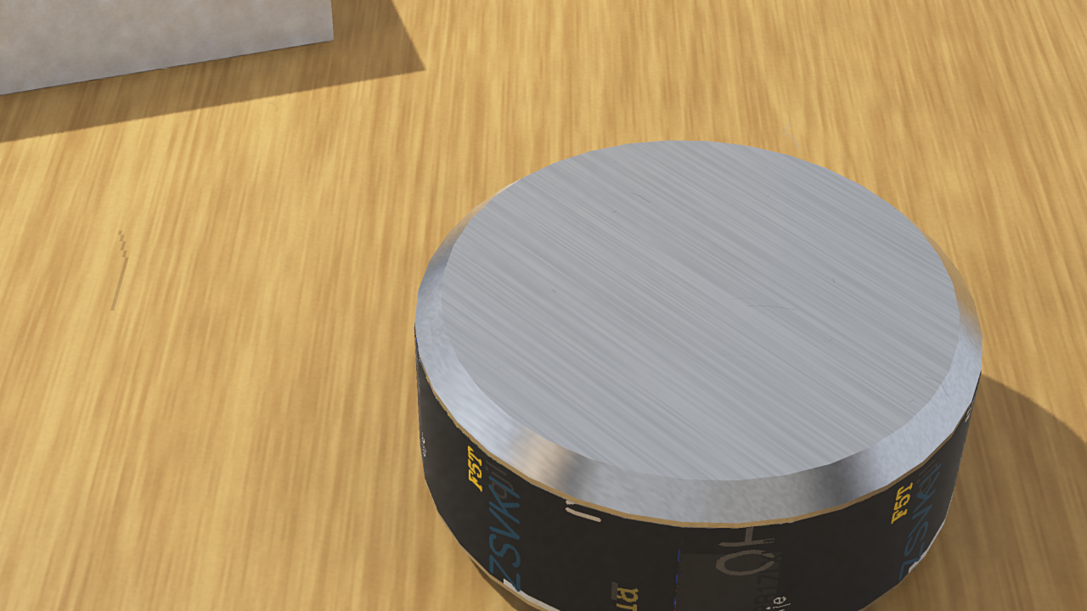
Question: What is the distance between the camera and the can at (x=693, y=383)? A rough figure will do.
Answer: about 257 mm

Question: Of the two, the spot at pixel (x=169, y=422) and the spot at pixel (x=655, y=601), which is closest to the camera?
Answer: the spot at pixel (x=655, y=601)

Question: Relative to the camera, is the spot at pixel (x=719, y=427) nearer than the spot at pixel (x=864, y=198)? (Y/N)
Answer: Y

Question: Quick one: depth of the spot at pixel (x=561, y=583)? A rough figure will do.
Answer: about 259 mm

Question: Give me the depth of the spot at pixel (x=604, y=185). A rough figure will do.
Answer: about 291 mm

